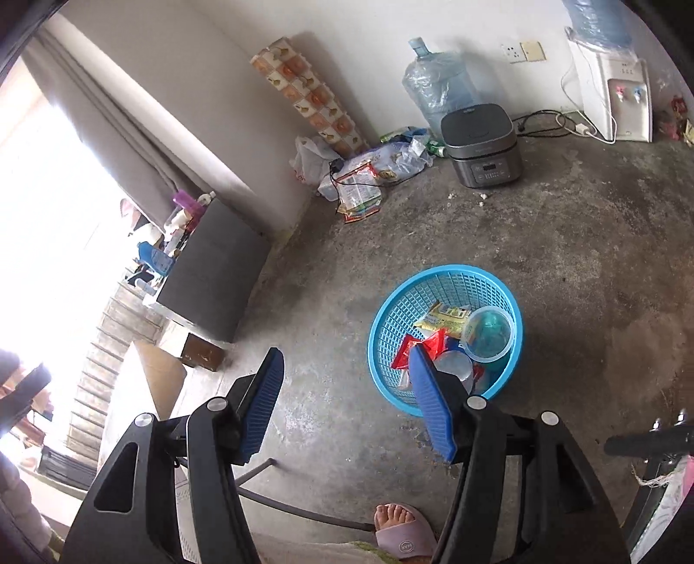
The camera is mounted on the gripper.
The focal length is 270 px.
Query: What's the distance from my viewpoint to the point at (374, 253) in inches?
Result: 35.2 inches
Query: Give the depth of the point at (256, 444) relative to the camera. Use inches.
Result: 3.0 inches
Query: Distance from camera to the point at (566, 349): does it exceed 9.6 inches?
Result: yes
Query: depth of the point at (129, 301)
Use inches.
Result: 70.5 inches
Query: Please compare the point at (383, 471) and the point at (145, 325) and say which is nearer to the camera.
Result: the point at (383, 471)
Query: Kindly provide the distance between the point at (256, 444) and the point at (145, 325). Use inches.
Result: 101.1 inches
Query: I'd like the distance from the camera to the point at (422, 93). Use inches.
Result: 31.0 inches
